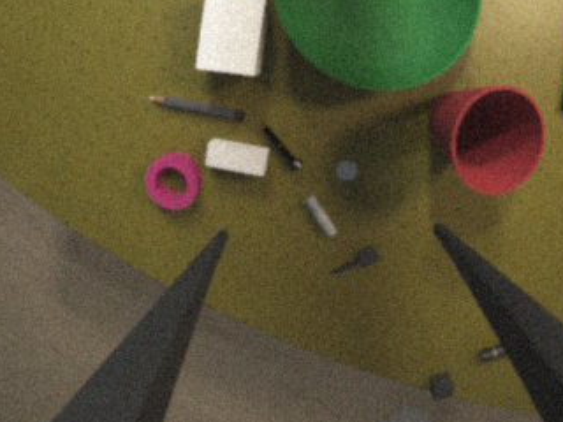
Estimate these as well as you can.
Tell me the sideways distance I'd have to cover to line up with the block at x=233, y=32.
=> Maybe 2.6 inches left.
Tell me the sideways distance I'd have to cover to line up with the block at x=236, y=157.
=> Maybe 2.7 inches left.
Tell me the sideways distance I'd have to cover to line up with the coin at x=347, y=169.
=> Maybe 1.1 inches right.
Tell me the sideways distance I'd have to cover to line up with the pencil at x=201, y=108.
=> Maybe 4.0 inches left.
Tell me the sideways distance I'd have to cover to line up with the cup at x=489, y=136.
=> Maybe 6.2 inches right.
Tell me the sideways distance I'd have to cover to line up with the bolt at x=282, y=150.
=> Maybe 1.2 inches left.
